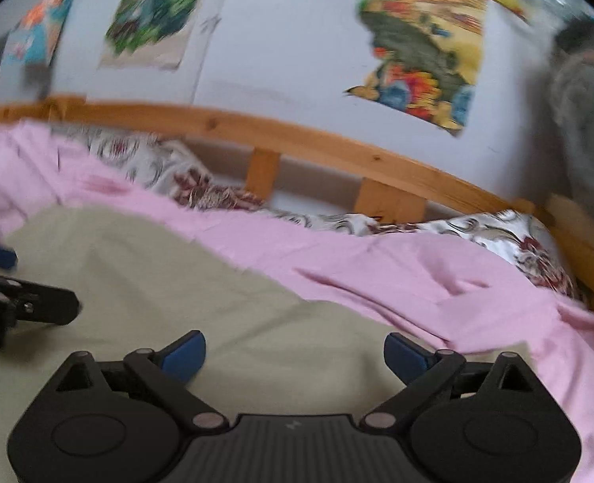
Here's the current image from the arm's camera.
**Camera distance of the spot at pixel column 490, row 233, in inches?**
It's 13.6 inches away.

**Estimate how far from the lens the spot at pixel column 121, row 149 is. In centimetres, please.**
That's 40.8 centimetres.

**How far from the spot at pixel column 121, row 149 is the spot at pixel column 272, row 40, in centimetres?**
The distance is about 33.8 centimetres.

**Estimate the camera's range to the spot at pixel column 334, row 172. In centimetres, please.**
Roughly 48.8 centimetres from the viewpoint.

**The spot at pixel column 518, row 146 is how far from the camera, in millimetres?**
Looks like 462 millimetres.

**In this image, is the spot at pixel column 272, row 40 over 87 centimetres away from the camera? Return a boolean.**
false

